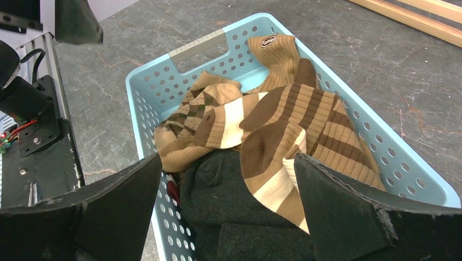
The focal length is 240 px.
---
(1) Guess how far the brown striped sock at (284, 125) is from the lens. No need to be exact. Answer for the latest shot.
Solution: 9 inches or so.
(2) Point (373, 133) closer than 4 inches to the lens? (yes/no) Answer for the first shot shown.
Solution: no
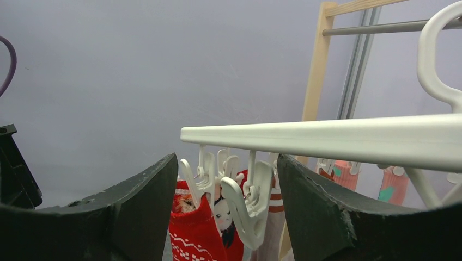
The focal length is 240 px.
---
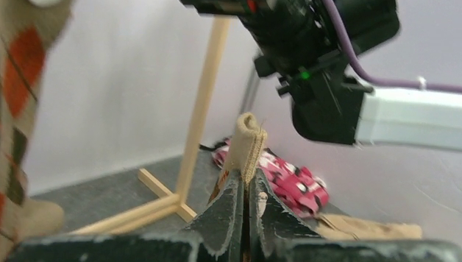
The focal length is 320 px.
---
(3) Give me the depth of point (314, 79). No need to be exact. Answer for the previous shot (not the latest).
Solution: Point (314, 79) sits about 17 inches away.
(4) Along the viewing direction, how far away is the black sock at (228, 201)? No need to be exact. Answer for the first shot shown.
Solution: Estimated at 9 inches.
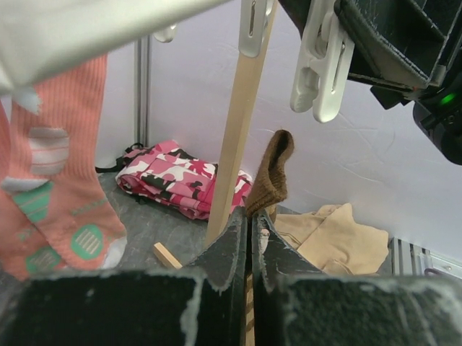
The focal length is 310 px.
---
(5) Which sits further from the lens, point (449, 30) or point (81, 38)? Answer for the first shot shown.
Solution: Point (449, 30) is more distant.
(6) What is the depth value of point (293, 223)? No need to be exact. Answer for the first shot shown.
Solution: Around 8 inches.
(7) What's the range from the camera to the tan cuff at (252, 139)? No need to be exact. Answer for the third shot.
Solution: The depth is 5 inches.
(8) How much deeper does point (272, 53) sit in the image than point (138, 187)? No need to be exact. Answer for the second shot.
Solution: 21 inches.
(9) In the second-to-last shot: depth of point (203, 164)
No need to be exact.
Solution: It's 34 inches away.
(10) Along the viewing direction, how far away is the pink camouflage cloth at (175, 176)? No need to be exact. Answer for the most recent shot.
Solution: The pink camouflage cloth at (175, 176) sits about 29 inches away.
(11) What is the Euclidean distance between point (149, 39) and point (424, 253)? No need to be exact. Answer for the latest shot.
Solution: About 33 inches.
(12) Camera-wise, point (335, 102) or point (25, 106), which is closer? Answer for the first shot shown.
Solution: Point (335, 102), by the look of it.
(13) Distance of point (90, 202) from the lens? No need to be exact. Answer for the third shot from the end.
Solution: 3 inches or so.
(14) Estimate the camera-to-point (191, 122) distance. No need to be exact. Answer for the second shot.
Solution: The depth is 26 inches.
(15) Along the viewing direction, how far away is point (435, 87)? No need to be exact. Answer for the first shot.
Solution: It's about 12 inches away.
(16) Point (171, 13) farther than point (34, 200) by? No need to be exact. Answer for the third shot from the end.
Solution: About 12 inches.
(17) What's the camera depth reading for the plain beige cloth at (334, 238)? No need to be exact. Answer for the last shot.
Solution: 25 inches from the camera.
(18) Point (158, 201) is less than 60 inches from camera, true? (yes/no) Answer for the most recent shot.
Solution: yes
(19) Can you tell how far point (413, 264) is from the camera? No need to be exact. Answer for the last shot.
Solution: Point (413, 264) sits about 27 inches away.
